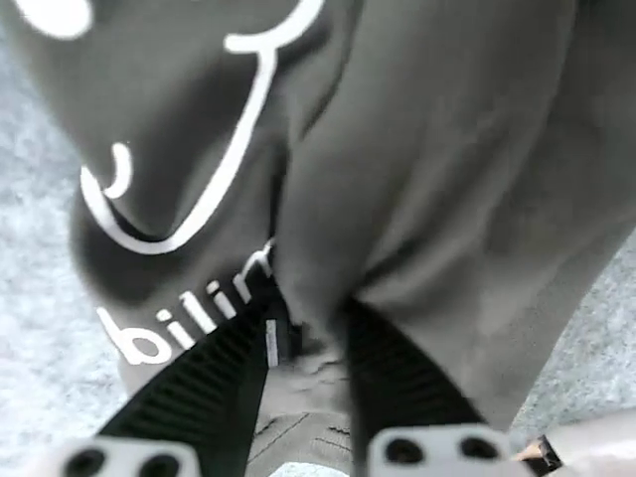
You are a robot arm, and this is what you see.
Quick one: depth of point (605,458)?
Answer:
0.184m
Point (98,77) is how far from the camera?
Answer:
0.092m
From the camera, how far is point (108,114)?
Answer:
0.096m
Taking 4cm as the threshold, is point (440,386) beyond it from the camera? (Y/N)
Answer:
Y
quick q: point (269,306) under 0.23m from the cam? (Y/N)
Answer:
Y
